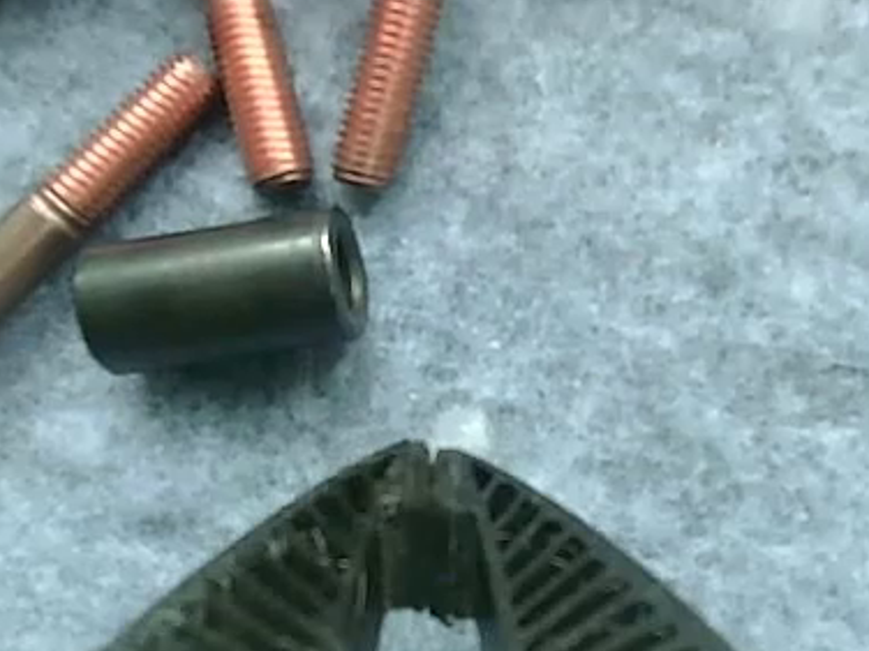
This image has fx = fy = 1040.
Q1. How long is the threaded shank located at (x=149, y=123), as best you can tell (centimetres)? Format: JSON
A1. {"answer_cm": 2.7}

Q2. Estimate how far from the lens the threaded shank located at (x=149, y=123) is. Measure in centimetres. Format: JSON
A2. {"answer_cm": 14.6}

